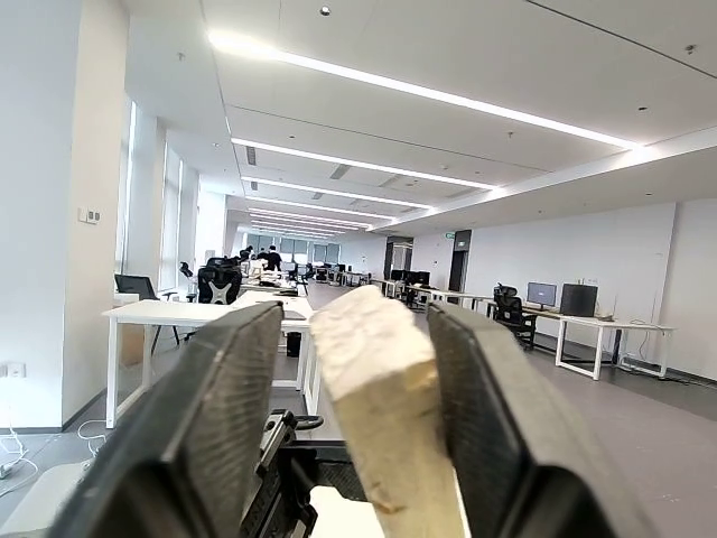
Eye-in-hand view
What's the range from the camera to the point at (249,445)?
A. 12.0 centimetres B. 7.5 centimetres

B.

between the point at (308,473) and the point at (418,503) which is further from camera
A. the point at (418,503) B. the point at (308,473)

B.

Is the camera closer to the point at (455,312) than to the point at (513,519)?
A. No B. Yes

A.

Find the distance between the point at (214,326) and the camera.
A. 12.1 centimetres B. 7.7 centimetres

B.

does the camera sit more than 7 centimetres from the point at (440,311)
A. Yes B. No

A.

Please compute the straight-line distance between the point at (418,503) and the point at (308,473).
A. 39.1 centimetres B. 21.5 centimetres C. 6.5 centimetres D. 11.8 centimetres

D.

